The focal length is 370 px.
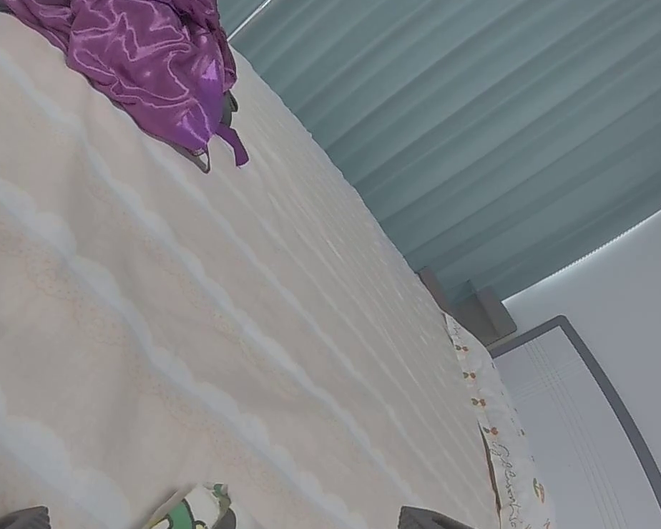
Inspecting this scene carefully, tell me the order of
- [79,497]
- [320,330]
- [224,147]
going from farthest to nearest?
[224,147] → [320,330] → [79,497]

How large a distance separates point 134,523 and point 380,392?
1.042 ft

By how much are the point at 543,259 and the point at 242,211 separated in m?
1.780

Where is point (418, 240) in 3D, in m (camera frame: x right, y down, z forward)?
(0.391, -0.111, 1.695)

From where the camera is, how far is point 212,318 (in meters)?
0.209

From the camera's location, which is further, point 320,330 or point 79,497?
point 320,330

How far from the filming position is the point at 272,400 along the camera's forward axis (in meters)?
0.214

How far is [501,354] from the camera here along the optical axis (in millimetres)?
1518

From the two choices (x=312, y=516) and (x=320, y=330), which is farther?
(x=320, y=330)

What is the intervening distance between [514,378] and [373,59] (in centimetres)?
128.8

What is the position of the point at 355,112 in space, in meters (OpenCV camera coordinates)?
(0.111, -0.582, 1.442)

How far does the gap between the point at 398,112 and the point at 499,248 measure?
758 millimetres

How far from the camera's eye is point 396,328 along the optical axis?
632 millimetres

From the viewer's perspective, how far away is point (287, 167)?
0.607 m

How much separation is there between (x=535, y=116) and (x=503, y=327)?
2.844ft

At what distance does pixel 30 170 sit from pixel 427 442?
50.1cm

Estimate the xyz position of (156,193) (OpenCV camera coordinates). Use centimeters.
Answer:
(-11.5, -5.2, 23.4)

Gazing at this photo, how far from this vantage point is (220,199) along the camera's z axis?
316 millimetres

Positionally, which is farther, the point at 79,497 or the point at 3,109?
the point at 3,109

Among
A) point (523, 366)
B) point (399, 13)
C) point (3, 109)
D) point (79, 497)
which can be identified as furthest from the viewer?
point (523, 366)

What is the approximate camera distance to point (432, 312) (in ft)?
3.966

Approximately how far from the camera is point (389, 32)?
51.53 inches

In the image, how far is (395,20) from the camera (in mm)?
1291
